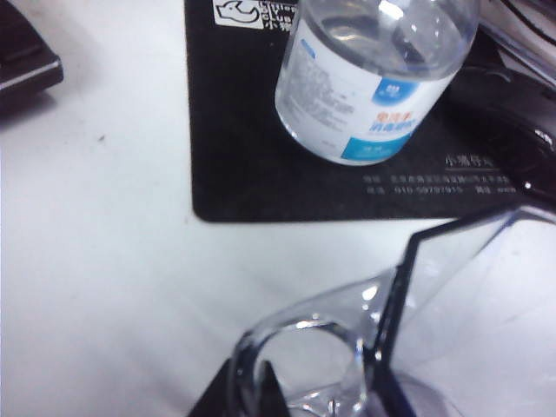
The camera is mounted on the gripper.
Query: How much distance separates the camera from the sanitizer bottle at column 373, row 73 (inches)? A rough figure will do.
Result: around 7 in
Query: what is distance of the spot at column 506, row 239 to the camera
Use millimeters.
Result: around 212 mm
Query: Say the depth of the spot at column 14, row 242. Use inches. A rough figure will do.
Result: around 6 in
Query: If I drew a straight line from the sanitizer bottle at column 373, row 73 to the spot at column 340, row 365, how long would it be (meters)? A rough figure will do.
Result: around 0.12 m
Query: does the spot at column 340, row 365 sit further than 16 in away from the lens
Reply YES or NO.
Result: NO
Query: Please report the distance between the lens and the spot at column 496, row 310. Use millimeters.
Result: around 188 mm
